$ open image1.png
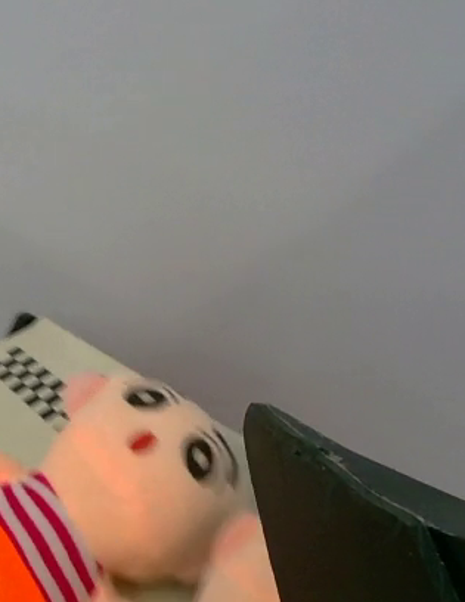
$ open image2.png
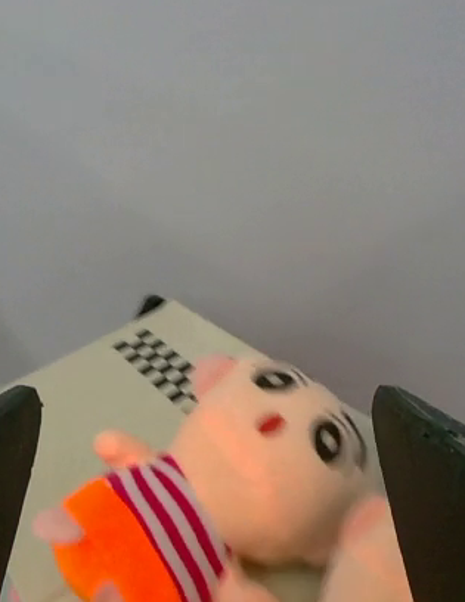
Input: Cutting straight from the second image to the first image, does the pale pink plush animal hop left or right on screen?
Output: left
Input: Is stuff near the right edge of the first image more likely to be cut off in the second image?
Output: yes
